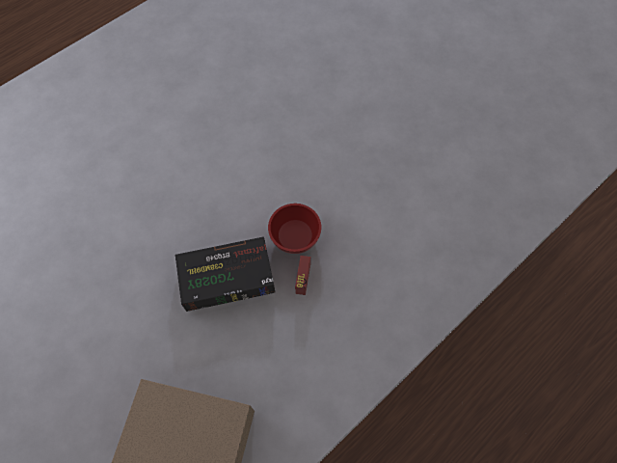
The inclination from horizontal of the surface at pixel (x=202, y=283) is 0°.
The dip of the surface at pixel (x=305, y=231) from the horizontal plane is 1°.
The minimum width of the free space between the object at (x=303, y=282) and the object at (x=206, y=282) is 1.3 inches.
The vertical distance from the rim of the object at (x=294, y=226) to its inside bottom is 1.3 inches.
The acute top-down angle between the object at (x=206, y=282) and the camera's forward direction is 78°.
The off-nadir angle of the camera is 25°.
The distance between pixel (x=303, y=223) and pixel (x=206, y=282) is 7.7 inches.
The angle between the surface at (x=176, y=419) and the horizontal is 0°.
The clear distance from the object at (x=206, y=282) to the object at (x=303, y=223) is 0.3 inches.
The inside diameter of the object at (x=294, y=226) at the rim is 3.2 inches.
